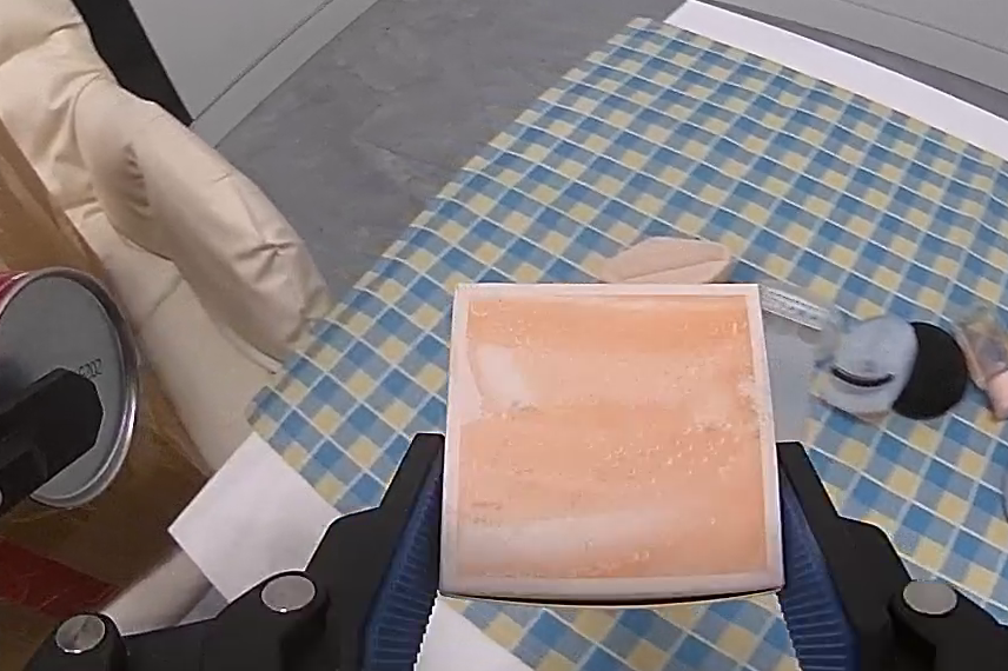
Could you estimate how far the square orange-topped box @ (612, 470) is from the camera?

4.0 inches

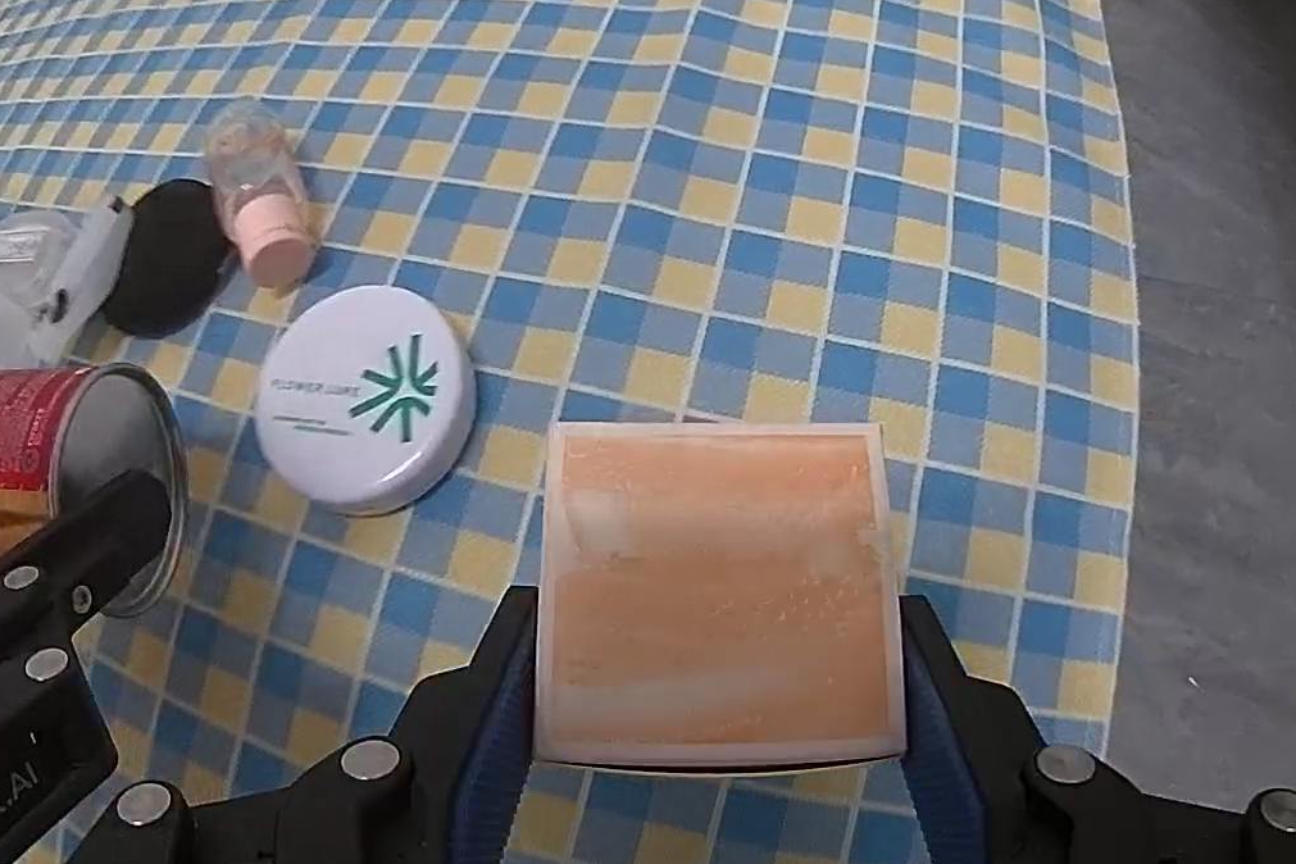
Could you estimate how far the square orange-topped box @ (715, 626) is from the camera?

4.0 inches

